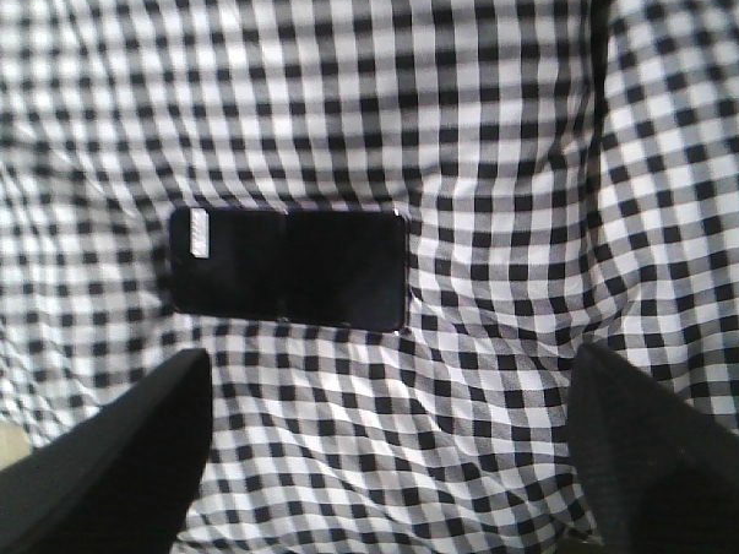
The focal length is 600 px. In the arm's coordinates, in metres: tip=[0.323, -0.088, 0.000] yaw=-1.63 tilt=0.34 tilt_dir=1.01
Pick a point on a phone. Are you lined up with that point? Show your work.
Phone: at (288, 265)
Spot straight below the gripper: (509, 218)
Offset right in the image: about -0.138 m
Offset up in the image: about -0.042 m
Image right, in the arm's axes = (cos(yaw), sin(yaw)) = (cos(-1.63), sin(-1.63)) = (-0.059, -0.998)
Image up, in the arm's axes = (-sin(yaw), cos(yaw)) = (0.998, -0.059)
Move = offset right * image right + offset up * image up = -0.138 * (-0.059, -0.998) + (-0.042) * (0.998, -0.059) = (-0.034, 0.140) m
Target = tip + move = (0.323, -0.088) + (-0.034, 0.140) = (0.289, 0.052) m
Length of the move = sqrt((-0.034)^2 + 0.140^2) = 0.144 m
Lined up (within 0.02 m)? 0.144 >= 0.02, so no
